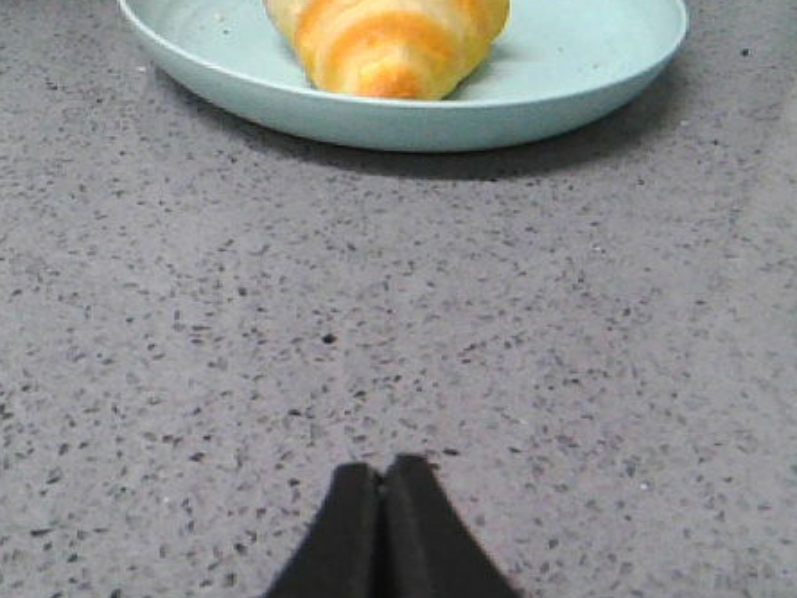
Q: Panning which way, left or right, would be sensible if you want the pale blue plate at (602, 35) centred in the shot?
A. right
B. left
A: A
Q: To slide the pale blue plate at (602, 35) away from the centre of the photo, which side of it should I push, left or right?
A. left
B. right
A: A
